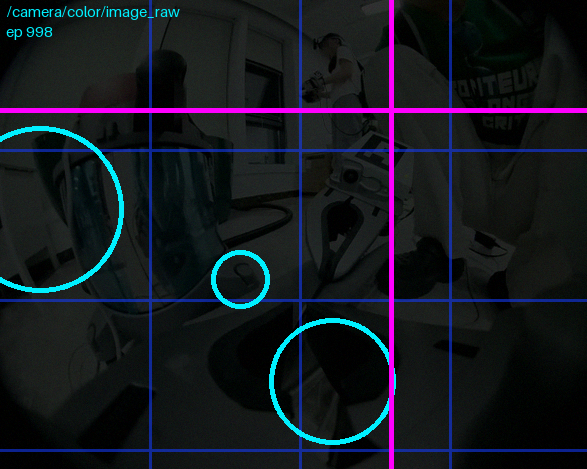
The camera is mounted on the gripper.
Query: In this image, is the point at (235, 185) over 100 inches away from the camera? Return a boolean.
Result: False
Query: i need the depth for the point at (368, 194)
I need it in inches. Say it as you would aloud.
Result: Six inches
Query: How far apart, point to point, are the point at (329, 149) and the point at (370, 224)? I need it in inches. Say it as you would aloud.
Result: Sixty-eight inches
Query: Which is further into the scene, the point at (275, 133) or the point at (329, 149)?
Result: The point at (275, 133)
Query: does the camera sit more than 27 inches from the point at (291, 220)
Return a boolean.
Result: True
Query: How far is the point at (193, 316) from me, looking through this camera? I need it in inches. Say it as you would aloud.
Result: Eight inches
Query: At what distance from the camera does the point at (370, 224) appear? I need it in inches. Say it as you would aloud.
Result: Six inches
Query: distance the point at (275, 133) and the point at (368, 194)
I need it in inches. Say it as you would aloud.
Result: Ninety-one inches
